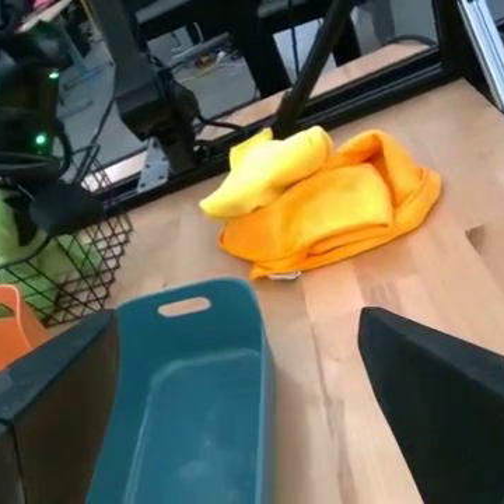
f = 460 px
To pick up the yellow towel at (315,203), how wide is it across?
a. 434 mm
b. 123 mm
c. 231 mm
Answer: b.
